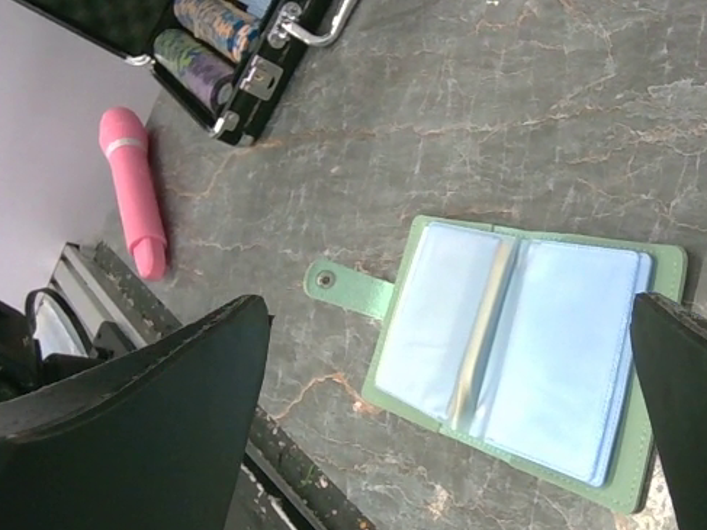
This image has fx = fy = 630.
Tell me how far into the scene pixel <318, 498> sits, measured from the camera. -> 0.365 meters
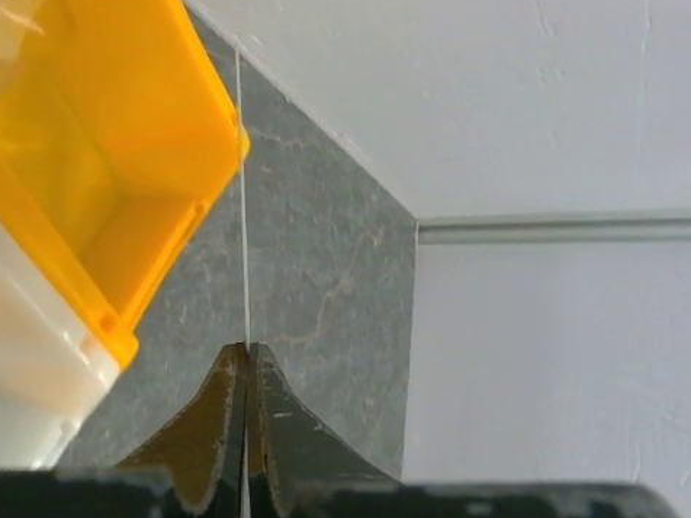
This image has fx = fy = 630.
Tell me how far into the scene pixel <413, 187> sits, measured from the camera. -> 0.694 meters
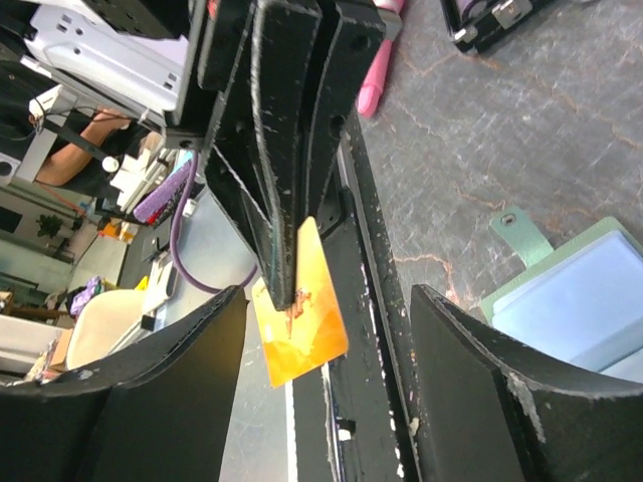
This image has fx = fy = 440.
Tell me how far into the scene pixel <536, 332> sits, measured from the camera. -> 0.267 meters
